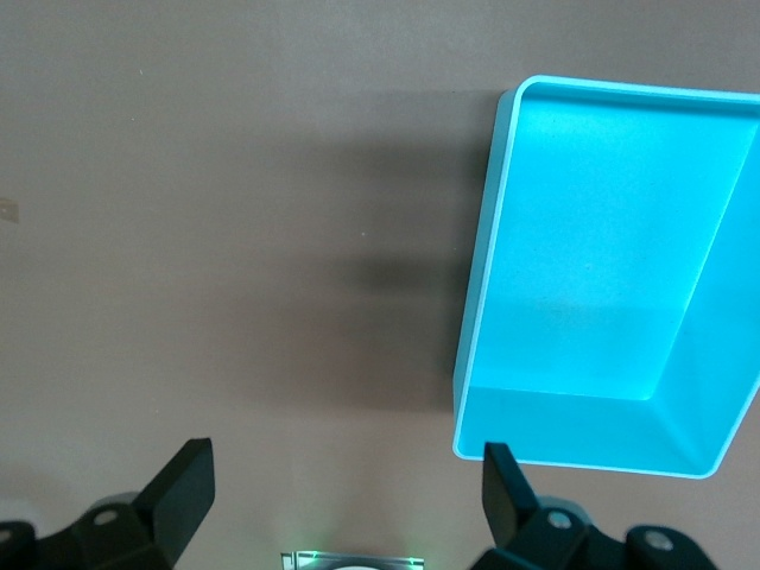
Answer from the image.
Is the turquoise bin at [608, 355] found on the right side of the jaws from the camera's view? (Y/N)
Y
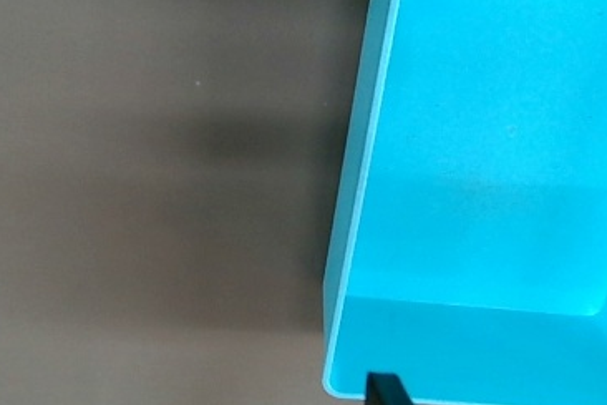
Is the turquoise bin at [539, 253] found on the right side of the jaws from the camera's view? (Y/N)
Y
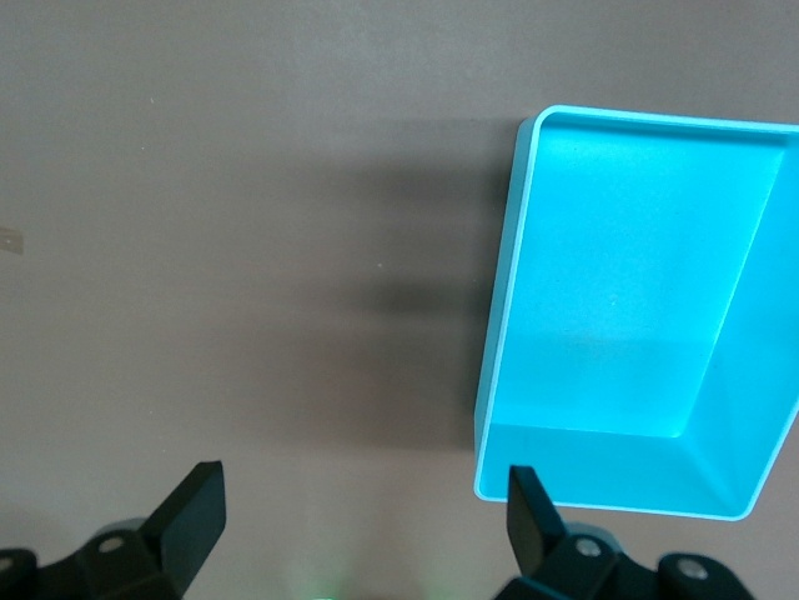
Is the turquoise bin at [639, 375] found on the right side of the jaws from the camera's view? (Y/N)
Y
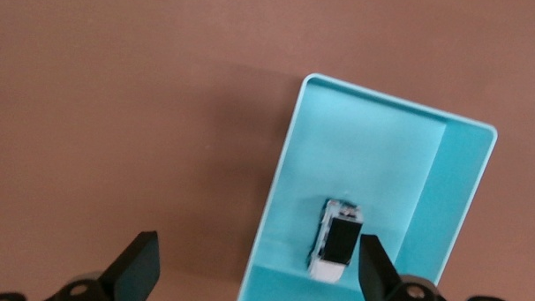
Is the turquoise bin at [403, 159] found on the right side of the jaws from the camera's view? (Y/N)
Y
